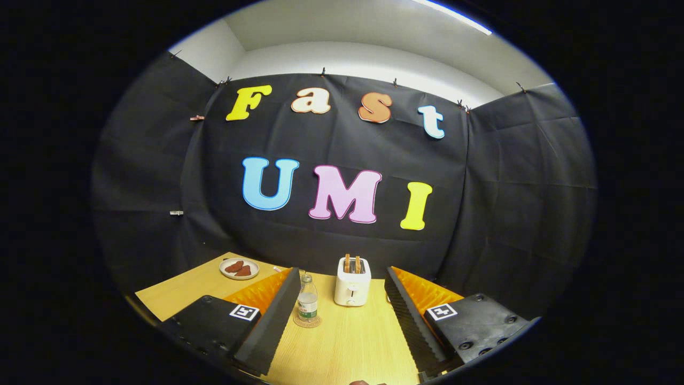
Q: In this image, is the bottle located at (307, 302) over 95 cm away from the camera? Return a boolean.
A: false
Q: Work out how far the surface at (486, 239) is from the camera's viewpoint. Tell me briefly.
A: Approximately 72.6 cm.
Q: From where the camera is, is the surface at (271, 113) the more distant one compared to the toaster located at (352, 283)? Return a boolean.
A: true
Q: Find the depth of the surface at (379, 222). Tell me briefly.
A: It's roughly 87.6 cm from the lens.
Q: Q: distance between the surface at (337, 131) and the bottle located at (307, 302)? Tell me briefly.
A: Roughly 87.2 cm.
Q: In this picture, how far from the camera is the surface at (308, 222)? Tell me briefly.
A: It's about 85.5 cm away.
